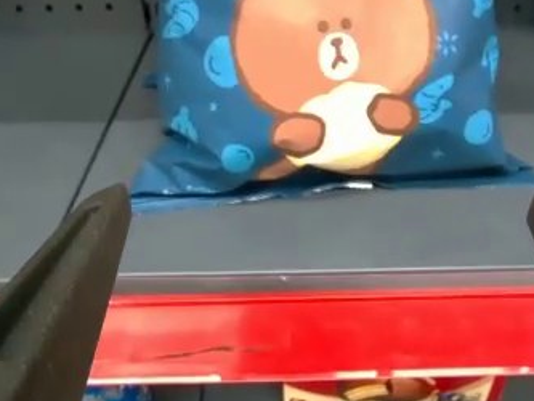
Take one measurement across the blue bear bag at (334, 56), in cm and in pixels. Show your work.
Real span ≈ 16.8 cm
Opposite edges: (159, 70), (498, 44)
Span in pixels = √((498 − 159)² + (70 − 44)²) = 340 px
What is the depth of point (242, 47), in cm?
22.9
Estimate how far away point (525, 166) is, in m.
0.297
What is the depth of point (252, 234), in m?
0.256
